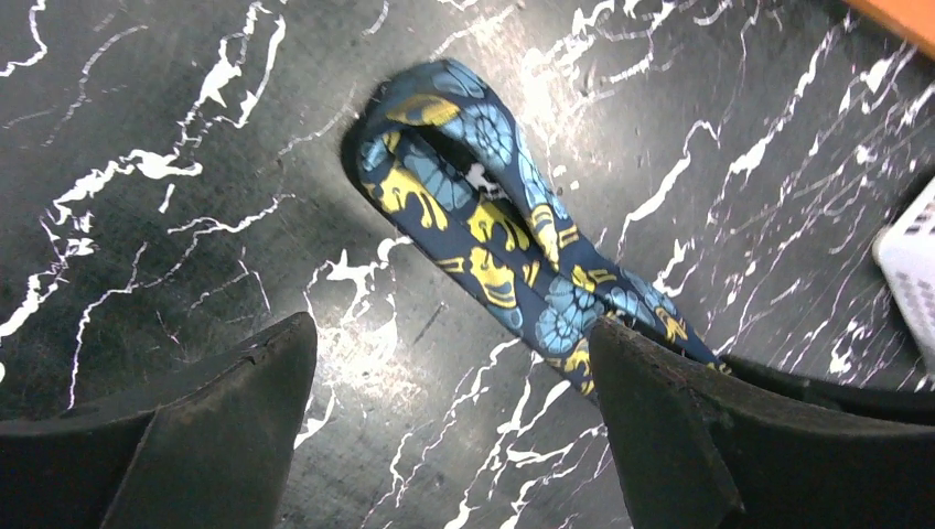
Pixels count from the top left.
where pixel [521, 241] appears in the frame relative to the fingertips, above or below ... Above
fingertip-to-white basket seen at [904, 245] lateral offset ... Right by 294 mm
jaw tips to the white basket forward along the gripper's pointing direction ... 127 mm
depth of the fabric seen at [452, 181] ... 208 mm
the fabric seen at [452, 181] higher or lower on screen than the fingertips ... Higher
